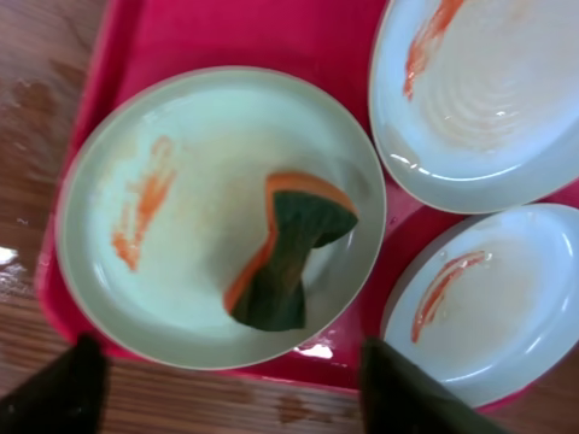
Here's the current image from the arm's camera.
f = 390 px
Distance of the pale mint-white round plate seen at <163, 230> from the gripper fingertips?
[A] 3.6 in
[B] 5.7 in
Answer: B
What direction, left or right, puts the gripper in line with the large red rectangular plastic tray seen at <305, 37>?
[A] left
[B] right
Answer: B
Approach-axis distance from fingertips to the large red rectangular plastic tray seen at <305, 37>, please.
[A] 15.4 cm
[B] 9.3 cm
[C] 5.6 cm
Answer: A
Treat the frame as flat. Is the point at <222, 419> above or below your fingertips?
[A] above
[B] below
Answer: B
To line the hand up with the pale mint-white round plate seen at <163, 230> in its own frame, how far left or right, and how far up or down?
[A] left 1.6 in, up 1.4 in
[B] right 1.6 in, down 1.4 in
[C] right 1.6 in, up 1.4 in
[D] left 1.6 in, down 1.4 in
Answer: D
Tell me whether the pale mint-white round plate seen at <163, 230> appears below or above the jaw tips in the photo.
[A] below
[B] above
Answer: B
